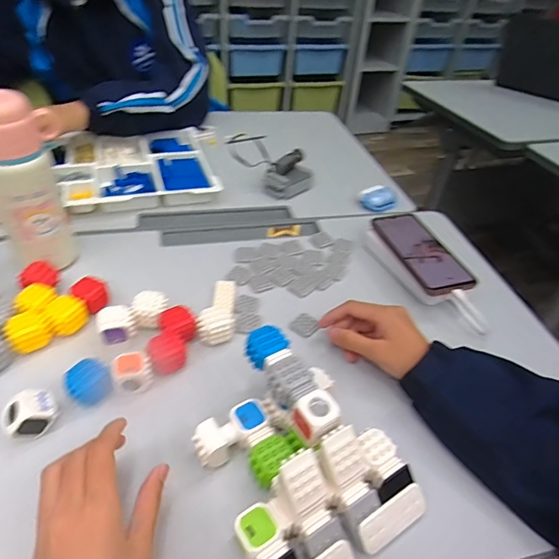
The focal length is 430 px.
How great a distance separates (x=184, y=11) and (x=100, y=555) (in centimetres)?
94.8

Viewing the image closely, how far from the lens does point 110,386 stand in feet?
1.36

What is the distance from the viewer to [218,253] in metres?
0.60

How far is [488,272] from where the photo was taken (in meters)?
0.60

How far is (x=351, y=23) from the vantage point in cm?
218.1

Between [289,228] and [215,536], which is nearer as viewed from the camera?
[215,536]

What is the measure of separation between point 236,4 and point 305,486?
2.23 meters

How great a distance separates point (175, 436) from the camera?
1.304 feet

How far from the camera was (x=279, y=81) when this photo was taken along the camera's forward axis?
89.86 inches

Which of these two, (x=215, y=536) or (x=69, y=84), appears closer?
(x=215, y=536)

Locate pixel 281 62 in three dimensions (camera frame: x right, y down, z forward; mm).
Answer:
(10, -1131, 2219)

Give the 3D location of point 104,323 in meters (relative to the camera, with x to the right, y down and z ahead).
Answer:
(-0.184, 0.046, 0.446)

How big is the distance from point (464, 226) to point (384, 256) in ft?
4.60

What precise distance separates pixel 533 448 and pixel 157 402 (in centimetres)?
34.7

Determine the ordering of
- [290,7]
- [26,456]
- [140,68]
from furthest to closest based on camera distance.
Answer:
[290,7] > [140,68] > [26,456]

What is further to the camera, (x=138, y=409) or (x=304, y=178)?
(x=304, y=178)

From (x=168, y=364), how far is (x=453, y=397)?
0.28m

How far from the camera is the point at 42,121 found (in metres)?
0.69

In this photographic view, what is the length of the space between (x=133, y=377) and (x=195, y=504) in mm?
132

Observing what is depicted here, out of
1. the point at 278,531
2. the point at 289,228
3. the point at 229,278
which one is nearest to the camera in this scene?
the point at 278,531

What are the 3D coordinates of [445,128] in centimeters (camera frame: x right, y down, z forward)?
(48.1, -43.6, 123.2)

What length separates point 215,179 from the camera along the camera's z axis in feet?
2.32

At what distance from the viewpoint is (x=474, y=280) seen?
536mm
